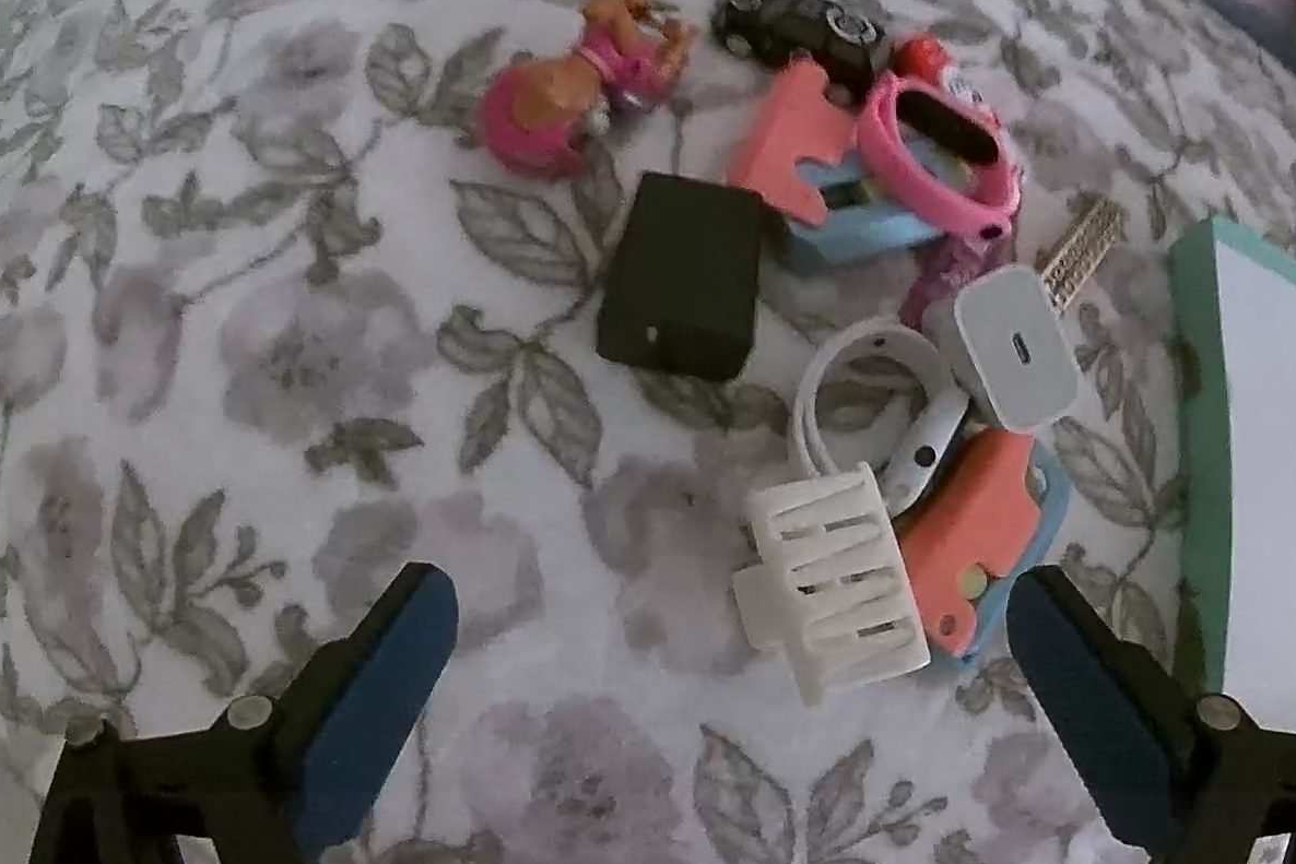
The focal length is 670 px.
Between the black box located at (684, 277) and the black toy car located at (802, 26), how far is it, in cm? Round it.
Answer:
Approximately 12 cm.
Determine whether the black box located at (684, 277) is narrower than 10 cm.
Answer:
yes
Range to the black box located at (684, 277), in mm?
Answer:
Approximately 177 mm.
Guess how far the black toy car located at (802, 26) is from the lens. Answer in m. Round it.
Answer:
The camera is 0.22 m from the black toy car located at (802, 26).
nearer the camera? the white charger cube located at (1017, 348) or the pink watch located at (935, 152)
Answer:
The nearer one is the white charger cube.
